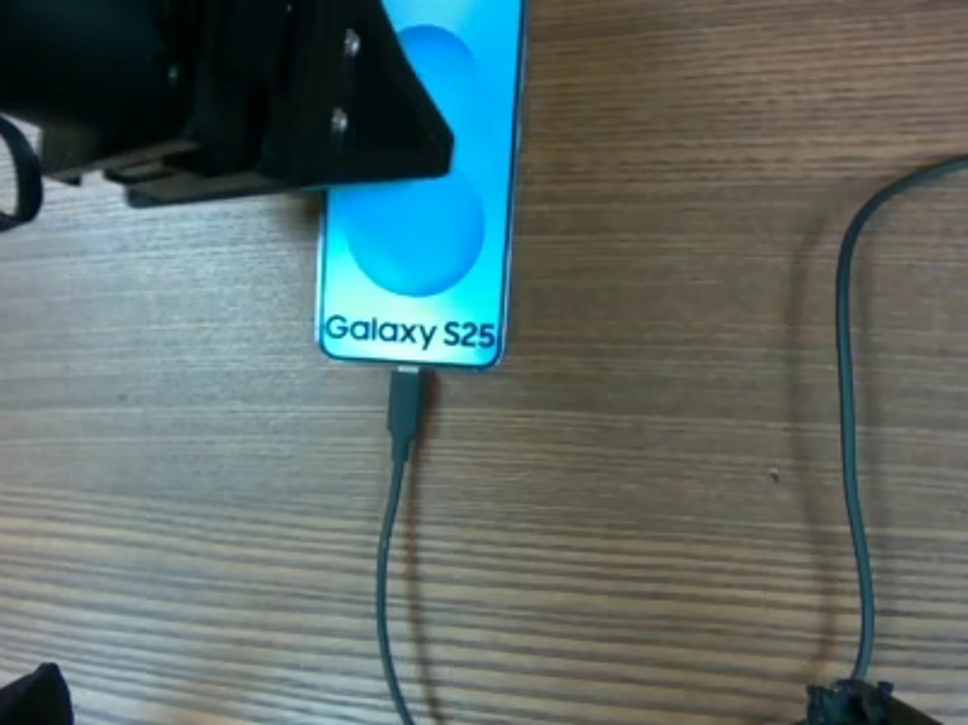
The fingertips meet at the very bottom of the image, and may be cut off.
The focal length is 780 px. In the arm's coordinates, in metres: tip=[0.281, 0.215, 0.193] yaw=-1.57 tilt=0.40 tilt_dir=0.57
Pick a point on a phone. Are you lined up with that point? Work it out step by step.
Phone: at (416, 241)
Where the gripper would land: (570, 473)
Error right in the picture ≈ -0.058 m
Error up in the picture ≈ 0.086 m
Picture right, in the arm's axes = (cos(yaw), sin(yaw)) = (cos(-1.57), sin(-1.57)) = (0.001, -1.000)
Picture up, in the arm's axes = (-sin(yaw), cos(yaw)) = (1.000, 0.001)
Move = error right * picture right + error up * picture up = -0.058 * (0.001, -1.000) + 0.086 * (1.000, 0.001) = (0.086, 0.058) m
New position = tip + move = (0.281, 0.215) + (0.086, 0.058) = (0.367, 0.273) m
Length of the move = sqrt(0.086^2 + 0.058^2) = 0.104 m
Lined up (within 0.02 m)? 0.104 >= 0.02, so no
